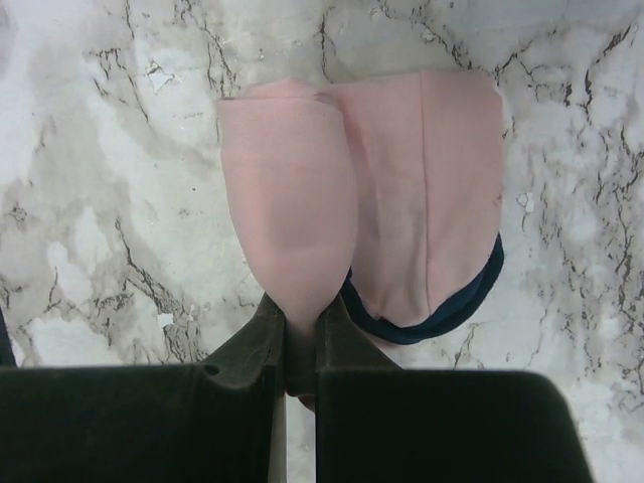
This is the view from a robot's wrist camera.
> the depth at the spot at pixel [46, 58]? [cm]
About 14.3 cm from the camera.
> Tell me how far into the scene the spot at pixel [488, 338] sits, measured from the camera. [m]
Roughly 0.154 m from the viewpoint.
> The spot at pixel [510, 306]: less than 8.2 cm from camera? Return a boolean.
false
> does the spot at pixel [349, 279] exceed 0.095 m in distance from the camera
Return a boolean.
true
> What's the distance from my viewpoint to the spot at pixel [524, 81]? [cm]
Looks like 13.2 cm.
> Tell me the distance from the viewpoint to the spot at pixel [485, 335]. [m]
Looks like 0.153 m.
